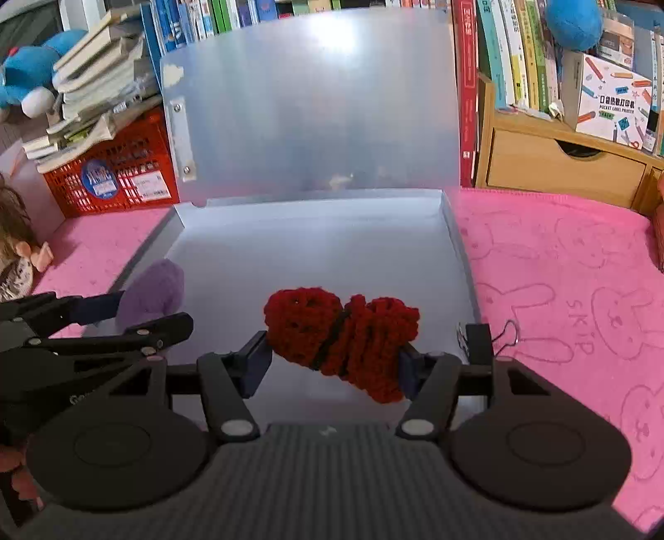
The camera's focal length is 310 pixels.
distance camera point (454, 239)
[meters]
Somewhere near 0.234 meters.
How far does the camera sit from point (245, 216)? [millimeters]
It's about 317 millimeters away.
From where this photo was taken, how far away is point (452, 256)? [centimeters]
23.8 centimeters, roughly.
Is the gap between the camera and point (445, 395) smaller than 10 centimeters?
yes
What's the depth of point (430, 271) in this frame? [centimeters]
Somewhere near 23.7 centimeters.
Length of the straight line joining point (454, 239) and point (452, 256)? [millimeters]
Straight line: 14 millimeters.
